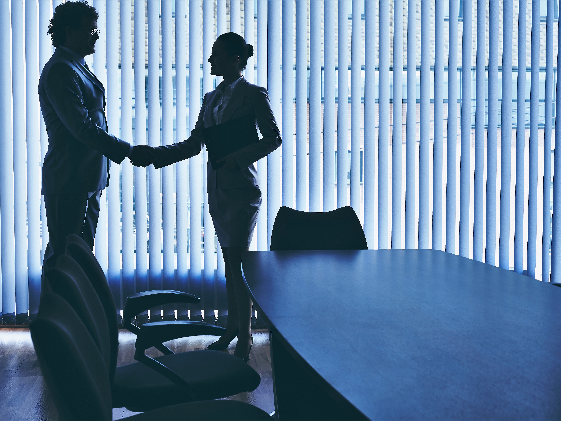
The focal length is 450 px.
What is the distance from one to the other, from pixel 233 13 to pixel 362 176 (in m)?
1.48

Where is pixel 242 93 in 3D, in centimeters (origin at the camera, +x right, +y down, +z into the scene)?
(-21, -66, 252)

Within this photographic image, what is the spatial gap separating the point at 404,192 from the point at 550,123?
3.94ft

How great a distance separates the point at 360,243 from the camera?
93.4 inches

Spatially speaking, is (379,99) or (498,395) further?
(379,99)

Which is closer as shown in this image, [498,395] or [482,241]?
[498,395]

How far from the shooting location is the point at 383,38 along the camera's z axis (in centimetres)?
323

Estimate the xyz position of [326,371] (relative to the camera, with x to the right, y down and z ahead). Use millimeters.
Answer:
(77, 267, 739)

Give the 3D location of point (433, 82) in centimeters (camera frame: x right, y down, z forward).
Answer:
(113, -95, 329)

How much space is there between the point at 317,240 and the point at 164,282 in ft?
4.45

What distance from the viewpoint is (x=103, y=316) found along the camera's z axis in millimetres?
1175

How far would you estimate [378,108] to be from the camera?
10.7ft

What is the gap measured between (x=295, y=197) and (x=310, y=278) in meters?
1.80

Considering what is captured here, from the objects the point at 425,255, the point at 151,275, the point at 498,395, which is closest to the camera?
the point at 498,395

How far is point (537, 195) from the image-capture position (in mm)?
3364

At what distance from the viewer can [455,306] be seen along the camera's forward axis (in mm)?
1111

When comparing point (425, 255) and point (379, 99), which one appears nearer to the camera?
point (425, 255)

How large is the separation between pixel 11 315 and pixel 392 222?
111 inches

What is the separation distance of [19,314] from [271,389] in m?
2.01

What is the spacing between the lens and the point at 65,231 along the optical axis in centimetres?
222

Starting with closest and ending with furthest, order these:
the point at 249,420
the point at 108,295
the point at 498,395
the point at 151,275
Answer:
the point at 498,395 < the point at 249,420 < the point at 108,295 < the point at 151,275

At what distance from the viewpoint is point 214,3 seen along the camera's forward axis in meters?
3.14

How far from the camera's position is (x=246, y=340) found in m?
2.60
